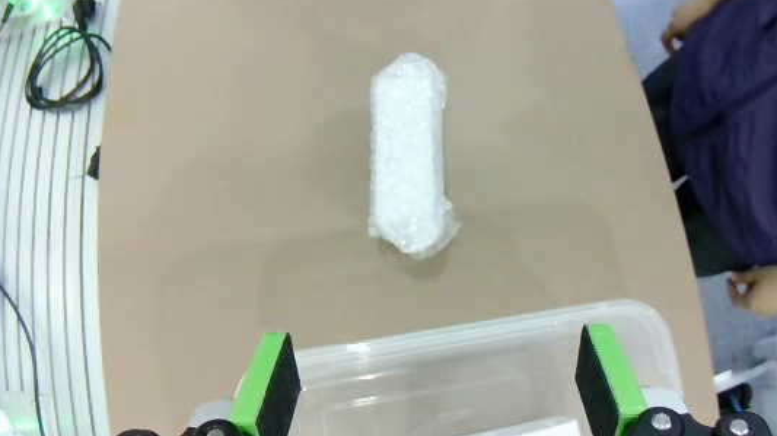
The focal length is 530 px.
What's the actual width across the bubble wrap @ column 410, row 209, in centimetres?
5.7 cm.
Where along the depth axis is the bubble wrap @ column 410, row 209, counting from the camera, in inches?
16.3 in.
